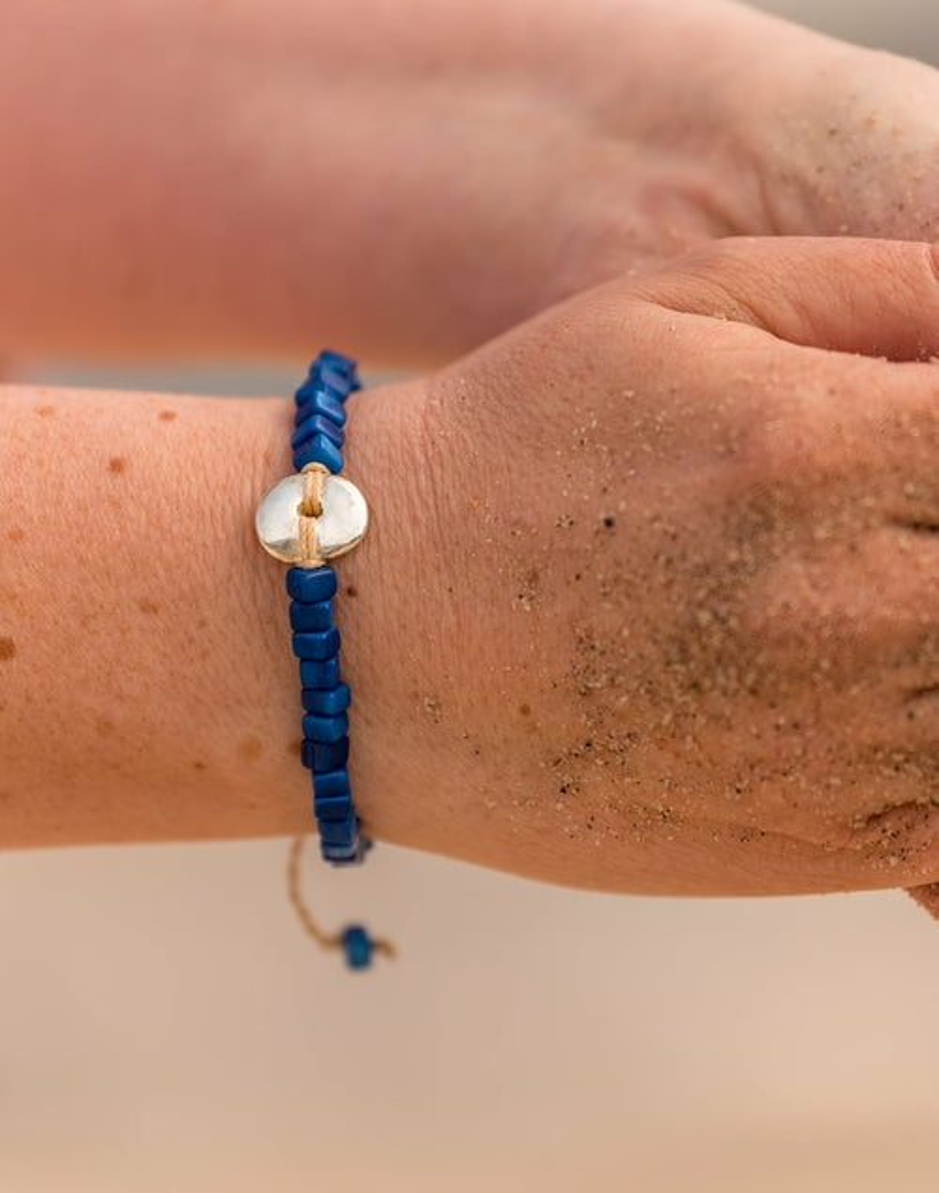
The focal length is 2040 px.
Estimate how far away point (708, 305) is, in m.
0.256
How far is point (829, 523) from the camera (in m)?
0.238
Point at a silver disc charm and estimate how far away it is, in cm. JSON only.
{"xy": [327, 525], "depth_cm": 25.3}
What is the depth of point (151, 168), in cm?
32.4
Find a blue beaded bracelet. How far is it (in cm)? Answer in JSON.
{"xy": [308, 549], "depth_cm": 25.1}
